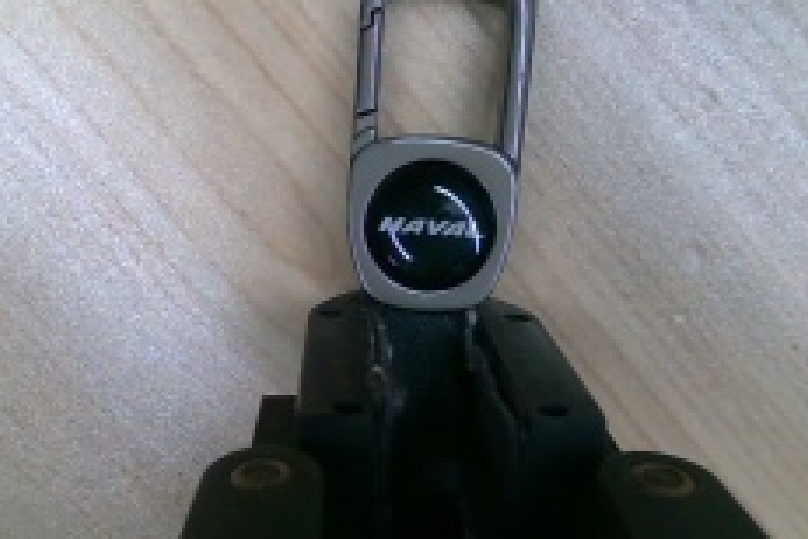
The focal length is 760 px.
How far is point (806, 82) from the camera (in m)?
0.100
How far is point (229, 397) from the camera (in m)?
0.109
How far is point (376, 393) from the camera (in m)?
0.078
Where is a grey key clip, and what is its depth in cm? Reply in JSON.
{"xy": [438, 176], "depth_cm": 7.8}
